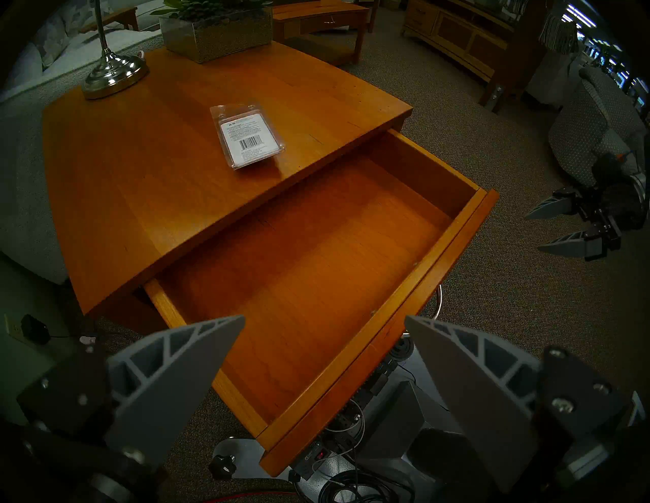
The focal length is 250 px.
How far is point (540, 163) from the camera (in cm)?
150.3
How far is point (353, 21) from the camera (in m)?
1.51
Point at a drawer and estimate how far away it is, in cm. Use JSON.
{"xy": [326, 268], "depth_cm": 35.6}
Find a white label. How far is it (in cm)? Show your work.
Pixel: (251, 142)
Edges: (227, 146), (269, 131)
Apparent size = √((269 − 227)² + (146 − 131)²) = 45 px
Physical size ≈ 5.7 cm
Depth = focal length × physical size / apparent size = 250 × 5.7 / 45 = 31.7 cm
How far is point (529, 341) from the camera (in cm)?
85.7
